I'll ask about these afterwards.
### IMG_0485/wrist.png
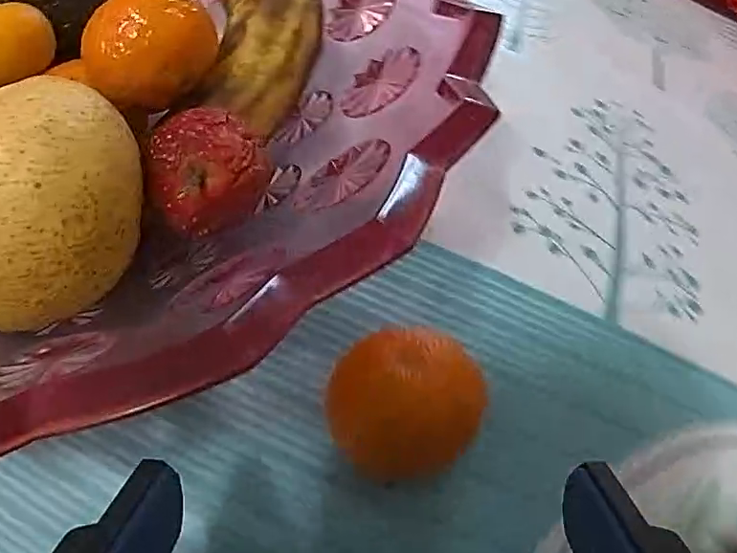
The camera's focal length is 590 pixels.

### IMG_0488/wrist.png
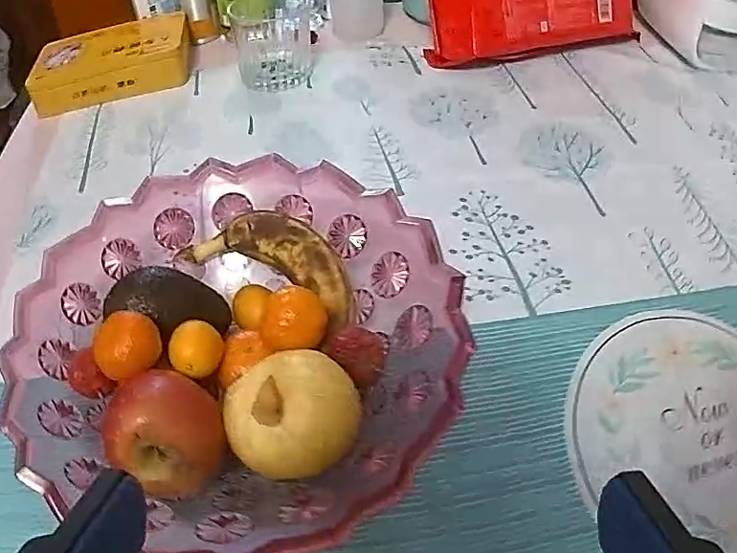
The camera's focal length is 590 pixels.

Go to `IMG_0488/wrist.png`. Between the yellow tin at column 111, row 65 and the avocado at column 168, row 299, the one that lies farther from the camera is the yellow tin.
